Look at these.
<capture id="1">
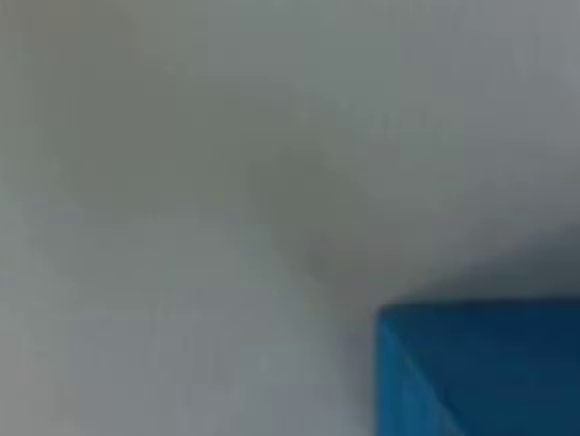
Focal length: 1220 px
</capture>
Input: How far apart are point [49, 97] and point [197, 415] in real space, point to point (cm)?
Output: ~3.9 cm
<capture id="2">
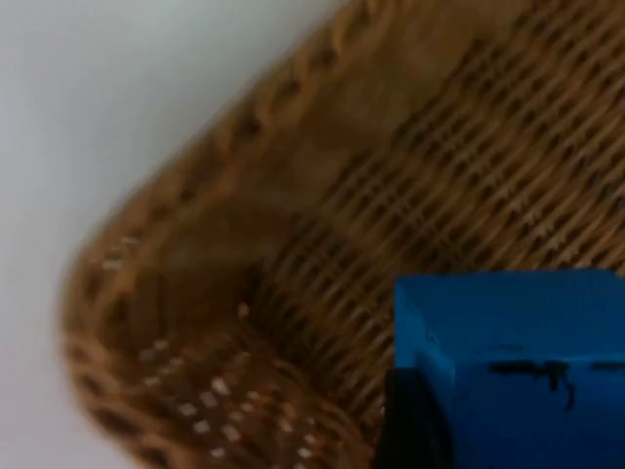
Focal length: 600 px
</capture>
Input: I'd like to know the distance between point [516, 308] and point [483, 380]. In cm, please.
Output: It comes to 2.6 cm.
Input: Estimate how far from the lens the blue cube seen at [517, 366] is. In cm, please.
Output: It's 9.1 cm away.
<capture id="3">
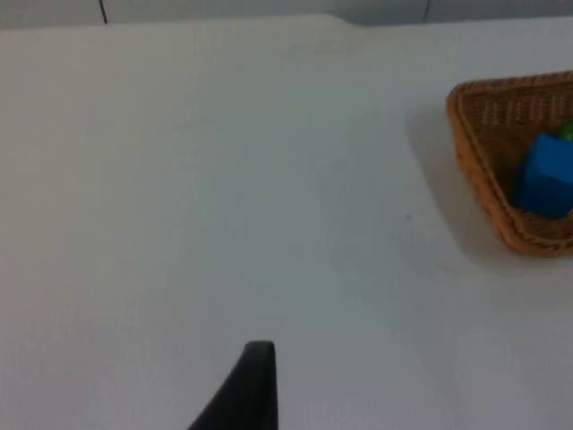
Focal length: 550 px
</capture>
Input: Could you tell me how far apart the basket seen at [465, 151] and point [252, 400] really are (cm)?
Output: Looks like 46.0 cm.
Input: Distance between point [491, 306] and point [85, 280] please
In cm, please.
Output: The distance is about 35.2 cm.
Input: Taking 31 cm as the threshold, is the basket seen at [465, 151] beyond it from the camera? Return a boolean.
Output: true
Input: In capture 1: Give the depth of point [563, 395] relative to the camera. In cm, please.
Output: Point [563, 395] sits about 10.9 cm away.
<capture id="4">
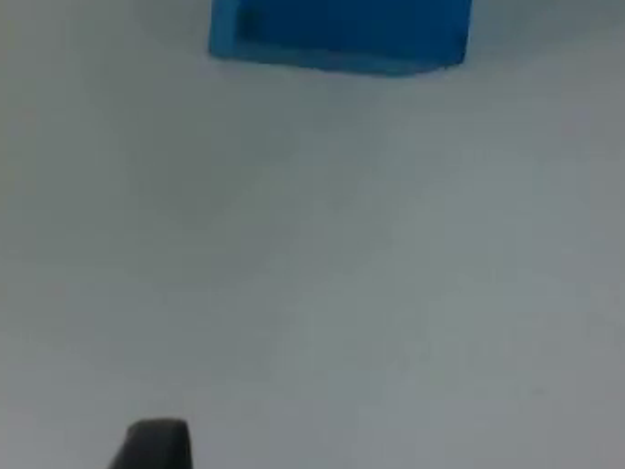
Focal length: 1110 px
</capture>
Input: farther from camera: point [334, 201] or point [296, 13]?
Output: Point [334, 201] sits farther back.
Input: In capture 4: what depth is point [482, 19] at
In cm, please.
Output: I'd say 28.6 cm.
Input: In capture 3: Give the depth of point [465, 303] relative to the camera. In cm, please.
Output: Close to 48.5 cm.
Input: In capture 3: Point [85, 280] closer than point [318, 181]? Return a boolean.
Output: true
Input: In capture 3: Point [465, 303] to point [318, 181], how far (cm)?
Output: Somewhere around 17.9 cm.
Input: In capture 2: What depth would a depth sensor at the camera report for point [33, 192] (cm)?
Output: Close to 20.9 cm.
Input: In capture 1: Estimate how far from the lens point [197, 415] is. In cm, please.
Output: 13.8 cm or so.
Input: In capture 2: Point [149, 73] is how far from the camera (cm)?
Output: Roughly 20.6 cm.
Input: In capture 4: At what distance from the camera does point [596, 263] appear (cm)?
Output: Depth: 29.5 cm.
